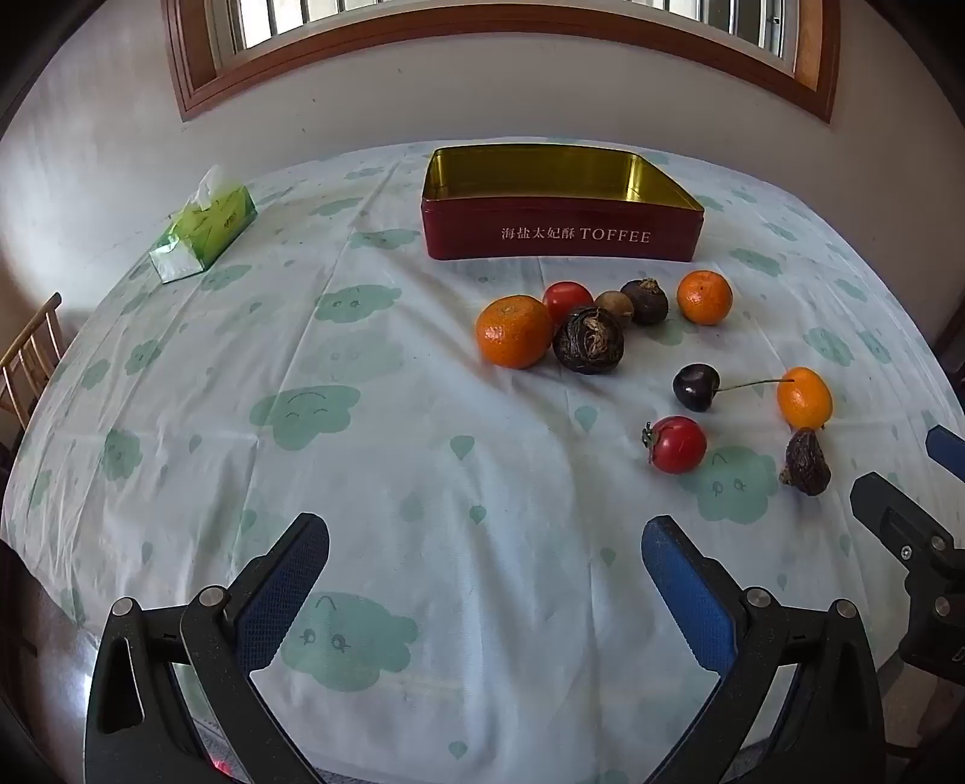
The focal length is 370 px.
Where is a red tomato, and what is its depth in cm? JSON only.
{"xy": [675, 442], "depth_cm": 15.1}
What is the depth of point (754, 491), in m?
0.154
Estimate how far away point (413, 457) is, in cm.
17.5
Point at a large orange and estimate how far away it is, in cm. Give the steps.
Location: (514, 327)
Edge pixels: (479, 345), (550, 318)
Apparent size = √((550 - 479)² + (345 - 318)²) = 76 px
Physical size ≈ 4.1 cm
Depth = focal length · physical size / apparent size = 370 · 4.1 / 76 = 20.0 cm
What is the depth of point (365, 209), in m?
0.353
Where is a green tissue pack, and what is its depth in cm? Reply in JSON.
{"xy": [219, 210], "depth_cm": 32.0}
